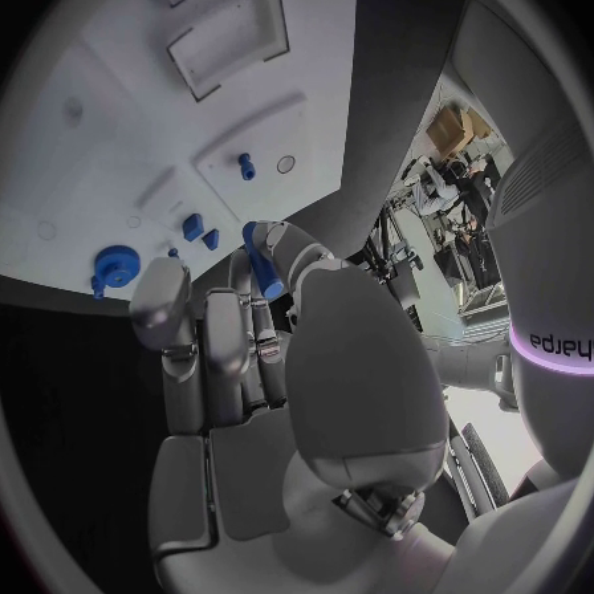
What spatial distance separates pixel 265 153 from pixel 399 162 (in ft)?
0.876

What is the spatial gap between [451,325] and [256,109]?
3.687m

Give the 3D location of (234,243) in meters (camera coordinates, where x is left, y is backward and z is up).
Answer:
(0.101, -0.271, 0.069)

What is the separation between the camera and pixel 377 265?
801 millimetres

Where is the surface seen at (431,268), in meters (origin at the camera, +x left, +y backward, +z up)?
(-2.361, -2.584, 0.414)

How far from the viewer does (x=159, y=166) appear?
11.1 cm

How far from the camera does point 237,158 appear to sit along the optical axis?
146 millimetres

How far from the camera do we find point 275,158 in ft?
0.546

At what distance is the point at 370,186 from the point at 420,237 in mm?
3169

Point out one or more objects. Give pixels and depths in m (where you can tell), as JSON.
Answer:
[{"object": "short blue peg", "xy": [247, 167], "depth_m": 0.142}, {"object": "board", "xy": [106, 131]}]

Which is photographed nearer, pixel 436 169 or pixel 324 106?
pixel 324 106

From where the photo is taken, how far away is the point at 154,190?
0.408 feet

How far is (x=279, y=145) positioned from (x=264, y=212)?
0.310ft

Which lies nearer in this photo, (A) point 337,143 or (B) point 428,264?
(A) point 337,143

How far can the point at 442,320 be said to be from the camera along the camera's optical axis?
2521 millimetres

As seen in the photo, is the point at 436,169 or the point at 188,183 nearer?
the point at 188,183

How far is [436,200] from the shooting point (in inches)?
68.72

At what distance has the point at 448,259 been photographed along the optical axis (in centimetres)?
220.9
